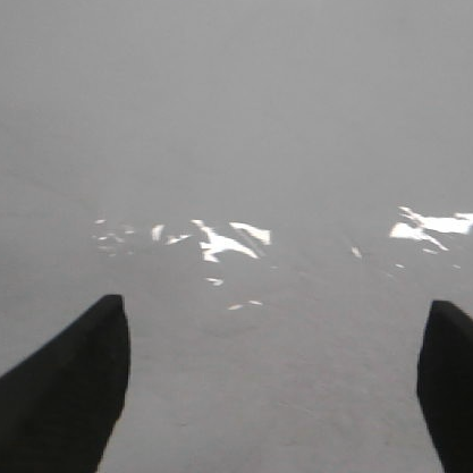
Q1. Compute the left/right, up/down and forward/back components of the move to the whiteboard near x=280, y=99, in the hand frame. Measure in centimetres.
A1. 0.3 centimetres right, 2.0 centimetres up and 13.5 centimetres forward

